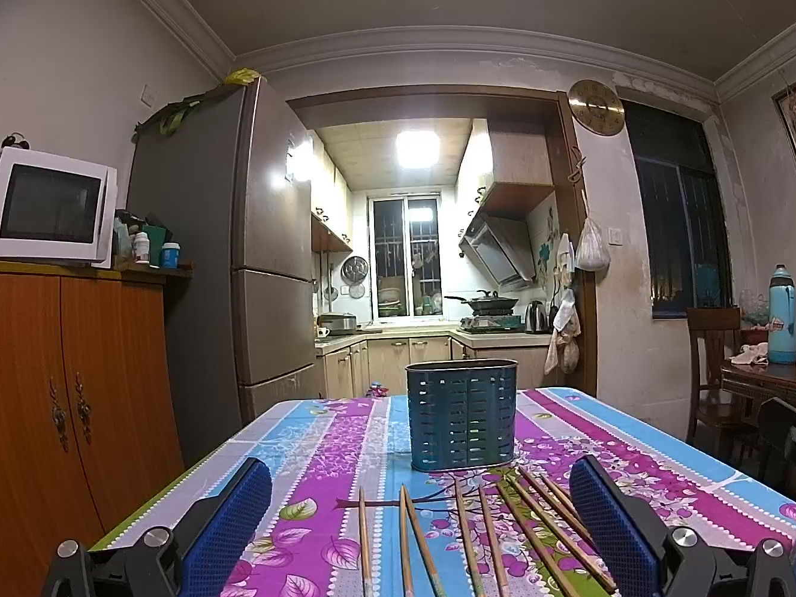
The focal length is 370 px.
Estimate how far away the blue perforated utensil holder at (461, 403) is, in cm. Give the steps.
Real size ≈ 14.1 cm
Edge pixels: (409, 418), (515, 411)
Apparent size = √((515 - 409)² + (418 - 411)²) = 106 px
Depth = focal length × real size / apparent size = 370 × 14.1 / 106 = 49.2 cm
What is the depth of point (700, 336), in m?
1.629
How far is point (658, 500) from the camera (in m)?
0.326
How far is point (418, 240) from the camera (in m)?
3.905
